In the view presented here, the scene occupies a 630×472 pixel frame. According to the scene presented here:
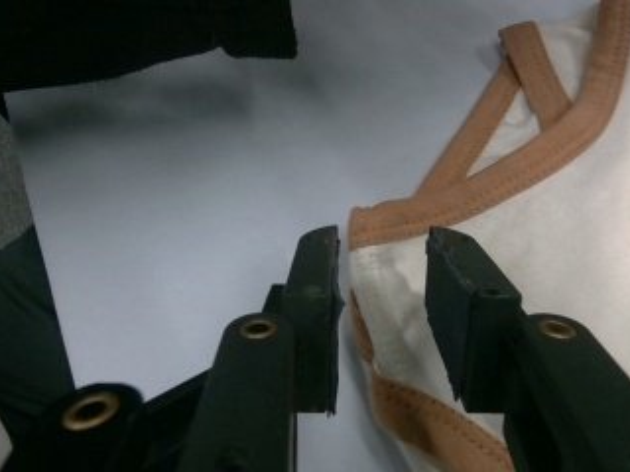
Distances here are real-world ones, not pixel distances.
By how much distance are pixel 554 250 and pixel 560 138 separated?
0.125ft

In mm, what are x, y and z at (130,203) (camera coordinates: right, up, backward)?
(-61, 11, -146)

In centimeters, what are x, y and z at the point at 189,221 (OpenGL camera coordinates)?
(-4.0, 0.5, -14.1)

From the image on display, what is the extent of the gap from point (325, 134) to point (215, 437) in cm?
11.8

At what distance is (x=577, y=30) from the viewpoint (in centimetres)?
16.1

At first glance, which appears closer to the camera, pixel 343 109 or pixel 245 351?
pixel 245 351

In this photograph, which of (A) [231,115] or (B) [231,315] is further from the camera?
(A) [231,115]

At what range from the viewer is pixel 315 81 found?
0.164 meters

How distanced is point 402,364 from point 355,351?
0.016 m

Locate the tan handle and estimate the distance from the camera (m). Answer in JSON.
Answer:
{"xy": [522, 148], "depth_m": 0.134}

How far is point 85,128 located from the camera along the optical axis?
0.538ft

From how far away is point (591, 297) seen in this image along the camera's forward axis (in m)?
0.112

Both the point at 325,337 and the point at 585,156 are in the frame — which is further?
the point at 585,156

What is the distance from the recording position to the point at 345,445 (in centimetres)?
10.5

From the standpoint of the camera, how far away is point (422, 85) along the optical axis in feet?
0.519

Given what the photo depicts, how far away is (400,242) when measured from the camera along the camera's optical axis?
0.121 metres

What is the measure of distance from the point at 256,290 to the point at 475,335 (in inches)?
2.80

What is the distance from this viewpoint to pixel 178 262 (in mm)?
134
